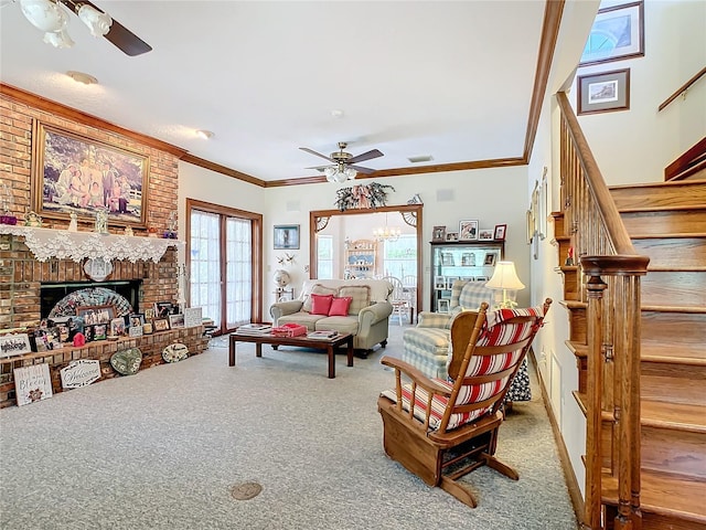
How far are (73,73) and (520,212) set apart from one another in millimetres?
5709

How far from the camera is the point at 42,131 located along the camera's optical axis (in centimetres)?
390

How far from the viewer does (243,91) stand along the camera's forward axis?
365 centimetres

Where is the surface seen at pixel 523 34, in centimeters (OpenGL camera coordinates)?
(118, 160, -275)

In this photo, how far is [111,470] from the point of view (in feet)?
7.41

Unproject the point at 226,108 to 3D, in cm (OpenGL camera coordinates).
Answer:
(-130, 161, -409)

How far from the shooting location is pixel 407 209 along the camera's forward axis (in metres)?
6.68

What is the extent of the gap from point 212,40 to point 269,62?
46 cm

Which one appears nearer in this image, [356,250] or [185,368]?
[185,368]

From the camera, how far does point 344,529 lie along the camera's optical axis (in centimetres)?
177

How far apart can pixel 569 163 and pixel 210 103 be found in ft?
10.8

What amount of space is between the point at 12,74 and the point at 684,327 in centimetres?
509

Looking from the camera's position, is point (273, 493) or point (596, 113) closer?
point (273, 493)

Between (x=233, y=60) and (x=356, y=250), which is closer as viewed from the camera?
(x=233, y=60)

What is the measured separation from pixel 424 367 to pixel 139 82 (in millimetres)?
3611

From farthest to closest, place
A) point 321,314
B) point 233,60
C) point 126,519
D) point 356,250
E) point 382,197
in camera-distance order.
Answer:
1. point 356,250
2. point 382,197
3. point 321,314
4. point 233,60
5. point 126,519

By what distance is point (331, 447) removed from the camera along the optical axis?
8.36 ft

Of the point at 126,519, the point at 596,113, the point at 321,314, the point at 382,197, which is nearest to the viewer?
the point at 126,519

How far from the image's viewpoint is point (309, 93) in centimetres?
369

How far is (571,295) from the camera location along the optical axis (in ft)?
7.27

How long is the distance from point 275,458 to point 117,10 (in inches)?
116

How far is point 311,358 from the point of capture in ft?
16.1

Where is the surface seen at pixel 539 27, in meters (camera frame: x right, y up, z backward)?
(1.26, 1.60, -2.67)
